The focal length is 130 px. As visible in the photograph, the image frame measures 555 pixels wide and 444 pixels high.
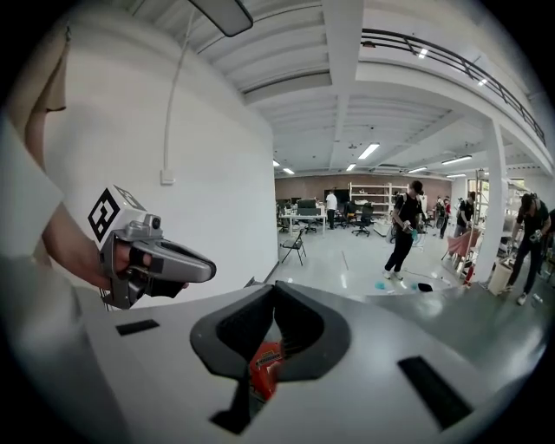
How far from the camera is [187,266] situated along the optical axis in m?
0.130

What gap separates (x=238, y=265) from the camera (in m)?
1.432

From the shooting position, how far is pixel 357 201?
5021mm

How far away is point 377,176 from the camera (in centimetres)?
458.3

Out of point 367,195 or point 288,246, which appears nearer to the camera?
point 288,246

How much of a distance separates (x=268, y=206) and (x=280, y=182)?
3.204m

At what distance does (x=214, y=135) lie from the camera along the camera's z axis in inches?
39.98

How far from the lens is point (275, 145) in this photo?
127.71 inches

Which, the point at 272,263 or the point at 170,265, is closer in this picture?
the point at 170,265

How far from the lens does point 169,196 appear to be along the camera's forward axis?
0.701 metres

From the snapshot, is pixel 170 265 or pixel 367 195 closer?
pixel 170 265

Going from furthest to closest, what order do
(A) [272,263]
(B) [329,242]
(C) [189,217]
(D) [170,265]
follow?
(B) [329,242]
(A) [272,263]
(C) [189,217]
(D) [170,265]

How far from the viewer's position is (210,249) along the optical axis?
1.046 metres

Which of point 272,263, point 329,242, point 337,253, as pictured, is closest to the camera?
point 272,263

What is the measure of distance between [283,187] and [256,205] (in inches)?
139.93

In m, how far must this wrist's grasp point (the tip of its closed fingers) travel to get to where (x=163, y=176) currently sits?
0.948

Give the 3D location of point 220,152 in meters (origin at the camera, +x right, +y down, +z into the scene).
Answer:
(-0.566, -0.646, 1.119)

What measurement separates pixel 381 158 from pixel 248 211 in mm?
4879

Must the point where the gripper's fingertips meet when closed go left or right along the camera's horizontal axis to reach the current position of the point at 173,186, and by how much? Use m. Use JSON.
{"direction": "left", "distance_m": 0.701}

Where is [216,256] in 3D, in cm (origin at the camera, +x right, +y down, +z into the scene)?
(-58.1, 34.3, 111.4)

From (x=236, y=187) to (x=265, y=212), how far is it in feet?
2.668

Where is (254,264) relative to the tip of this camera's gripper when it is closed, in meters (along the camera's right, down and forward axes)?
(-0.346, 0.598, 1.673)

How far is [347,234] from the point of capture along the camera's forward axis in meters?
4.438

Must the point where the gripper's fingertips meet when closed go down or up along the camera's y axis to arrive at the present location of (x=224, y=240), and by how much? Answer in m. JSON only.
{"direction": "down", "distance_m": 0.158}

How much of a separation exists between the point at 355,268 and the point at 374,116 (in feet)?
9.642

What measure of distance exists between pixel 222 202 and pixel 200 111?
84.8 centimetres

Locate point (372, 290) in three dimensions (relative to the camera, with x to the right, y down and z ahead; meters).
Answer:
(1.451, 1.122, 1.634)
